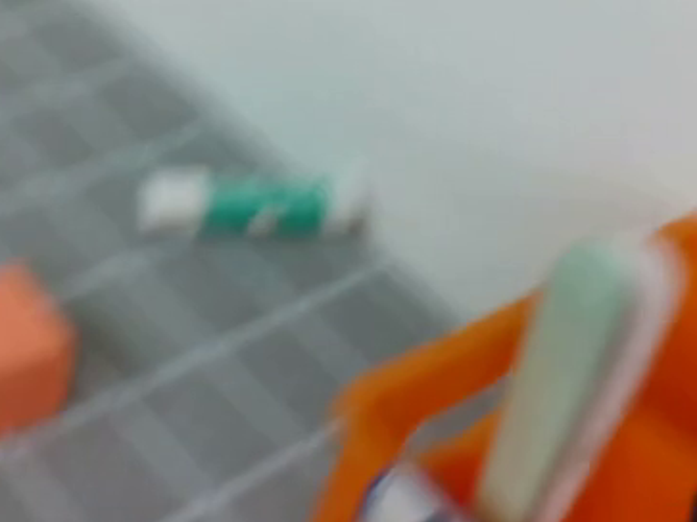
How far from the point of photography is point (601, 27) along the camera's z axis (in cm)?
36.4

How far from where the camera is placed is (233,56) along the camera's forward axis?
1.602 ft

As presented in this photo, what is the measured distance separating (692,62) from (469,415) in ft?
0.500

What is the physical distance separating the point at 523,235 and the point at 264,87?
5.19 inches

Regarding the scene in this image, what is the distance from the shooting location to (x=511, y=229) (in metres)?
0.424

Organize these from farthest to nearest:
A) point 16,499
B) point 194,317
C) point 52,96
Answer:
point 52,96
point 194,317
point 16,499

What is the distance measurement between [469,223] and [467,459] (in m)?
0.136

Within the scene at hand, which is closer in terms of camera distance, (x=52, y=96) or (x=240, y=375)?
(x=240, y=375)

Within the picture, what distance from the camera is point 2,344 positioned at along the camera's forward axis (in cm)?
34.9

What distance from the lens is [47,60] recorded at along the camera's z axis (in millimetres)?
526

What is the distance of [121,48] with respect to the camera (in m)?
0.545

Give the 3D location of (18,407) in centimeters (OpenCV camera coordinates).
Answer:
(-10.5, 4.7, 36.7)

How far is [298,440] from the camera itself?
402 mm

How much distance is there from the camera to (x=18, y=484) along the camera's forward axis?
1.189 ft

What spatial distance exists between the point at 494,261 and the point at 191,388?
0.122 metres

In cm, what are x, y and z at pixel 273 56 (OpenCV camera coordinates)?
(-3.0, -8.3, 47.0)

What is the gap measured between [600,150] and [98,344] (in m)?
0.185

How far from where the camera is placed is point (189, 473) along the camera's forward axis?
381 mm

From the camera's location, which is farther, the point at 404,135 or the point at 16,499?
the point at 404,135

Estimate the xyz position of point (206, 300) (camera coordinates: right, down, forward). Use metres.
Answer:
(-0.054, 0.015, 0.440)

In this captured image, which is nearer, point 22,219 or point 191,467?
point 191,467

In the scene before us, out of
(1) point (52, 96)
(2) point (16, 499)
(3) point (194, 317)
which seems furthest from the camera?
(1) point (52, 96)

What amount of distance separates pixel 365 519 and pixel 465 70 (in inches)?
7.72
